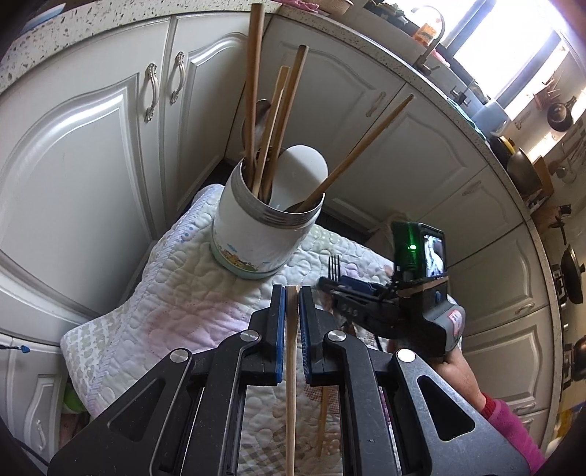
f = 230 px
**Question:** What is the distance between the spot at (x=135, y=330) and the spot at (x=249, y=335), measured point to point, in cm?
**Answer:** Roughly 19.2cm.

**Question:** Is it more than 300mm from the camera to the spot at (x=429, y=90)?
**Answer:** Yes.

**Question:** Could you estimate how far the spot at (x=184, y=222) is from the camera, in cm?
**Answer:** The depth is 27.1cm.

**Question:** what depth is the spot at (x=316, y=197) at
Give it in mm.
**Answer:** That's 202mm.

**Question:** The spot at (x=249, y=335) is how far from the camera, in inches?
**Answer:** Close to 3.1in.

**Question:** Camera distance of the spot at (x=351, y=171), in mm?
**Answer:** 848mm, roughly.

